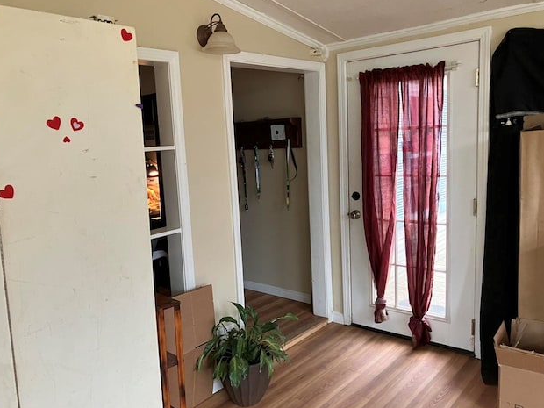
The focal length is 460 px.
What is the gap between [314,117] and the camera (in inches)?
137

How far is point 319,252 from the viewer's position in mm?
3650

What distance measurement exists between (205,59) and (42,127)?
1.39 m

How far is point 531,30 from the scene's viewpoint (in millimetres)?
2534

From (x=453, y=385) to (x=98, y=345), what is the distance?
6.92ft

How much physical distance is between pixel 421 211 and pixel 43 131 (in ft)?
7.75

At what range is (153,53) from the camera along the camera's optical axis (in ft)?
7.68

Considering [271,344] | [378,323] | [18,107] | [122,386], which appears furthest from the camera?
[378,323]

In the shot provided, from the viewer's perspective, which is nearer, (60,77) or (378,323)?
(60,77)

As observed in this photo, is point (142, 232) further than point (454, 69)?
No

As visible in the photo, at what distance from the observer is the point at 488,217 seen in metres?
2.78

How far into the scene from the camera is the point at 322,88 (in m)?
3.45

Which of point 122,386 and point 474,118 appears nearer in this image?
point 122,386

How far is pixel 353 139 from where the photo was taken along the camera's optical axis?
3.38 meters

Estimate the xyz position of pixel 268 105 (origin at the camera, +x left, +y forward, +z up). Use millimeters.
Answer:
(35, 4084, 864)

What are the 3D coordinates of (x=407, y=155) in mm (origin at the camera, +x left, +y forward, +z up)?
(-897, 3076, 319)

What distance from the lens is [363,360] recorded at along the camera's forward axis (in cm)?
312

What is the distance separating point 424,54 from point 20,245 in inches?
103

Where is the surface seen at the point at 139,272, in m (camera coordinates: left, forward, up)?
(0.48, 1.70, -0.25)

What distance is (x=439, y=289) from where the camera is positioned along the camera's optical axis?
10.4 ft

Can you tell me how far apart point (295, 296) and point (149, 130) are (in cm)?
198

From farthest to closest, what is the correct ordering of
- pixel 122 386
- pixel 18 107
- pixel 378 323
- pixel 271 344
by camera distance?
pixel 378 323, pixel 271 344, pixel 122 386, pixel 18 107

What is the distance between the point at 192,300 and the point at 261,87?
2.22 metres
